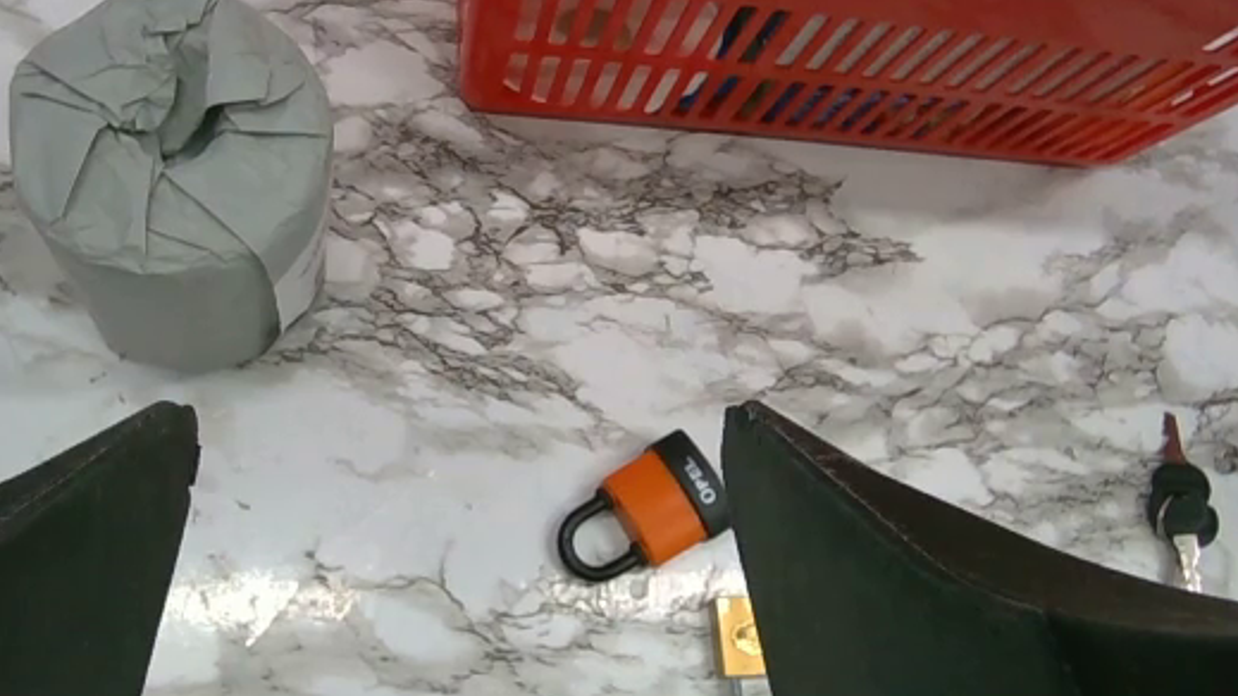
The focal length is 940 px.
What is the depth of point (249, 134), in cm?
30.5
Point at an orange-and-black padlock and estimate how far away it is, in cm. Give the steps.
Pixel: (645, 508)
Opposite edges: (615, 472), (665, 564)
Apparent span = √((665 - 615)² + (564 - 472)²) = 105 px
Physical span ≈ 4.2 cm
Depth = focal length · physical span / apparent span = 940 · 4.2 / 105 = 37.6 cm
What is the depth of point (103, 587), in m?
0.12
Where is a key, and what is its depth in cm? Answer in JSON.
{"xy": [1179, 508], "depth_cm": 43.6}
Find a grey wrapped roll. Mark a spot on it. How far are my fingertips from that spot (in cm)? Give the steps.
Where the fingertips would meet: at (455, 422), depth ≈ 14.9 cm
Grey wrapped roll: at (175, 175), depth ≈ 29.4 cm
Forward = object depth - fingertip depth = 29.4 - 14.9 = 14.5 cm
Right of the fingertips ≈ -9.4 cm
Down from the fingertips ≈ -6.0 cm
Straight-line distance = √(forward² + right² + down²) = √(14.5² + (-9.4)² + (-6.0)²) = 18.3 cm
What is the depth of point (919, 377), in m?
0.46
